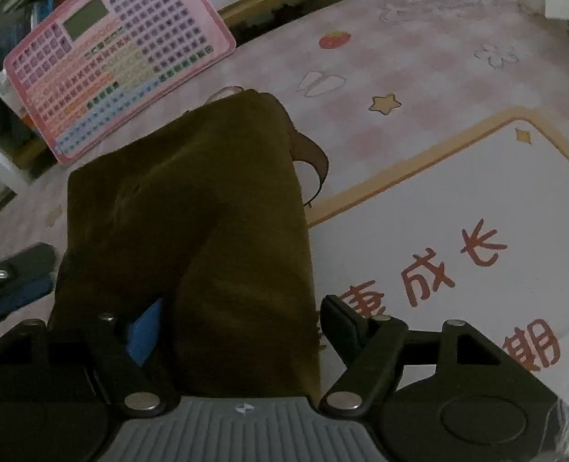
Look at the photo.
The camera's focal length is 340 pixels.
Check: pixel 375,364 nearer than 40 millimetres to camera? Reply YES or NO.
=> NO.
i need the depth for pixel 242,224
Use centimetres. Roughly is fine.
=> ~14 centimetres.
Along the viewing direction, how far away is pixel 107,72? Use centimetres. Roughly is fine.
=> ~39 centimetres.
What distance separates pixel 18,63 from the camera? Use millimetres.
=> ~350 millimetres.
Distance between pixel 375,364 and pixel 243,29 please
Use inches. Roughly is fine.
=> ~19 inches.
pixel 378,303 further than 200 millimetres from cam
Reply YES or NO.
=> NO.
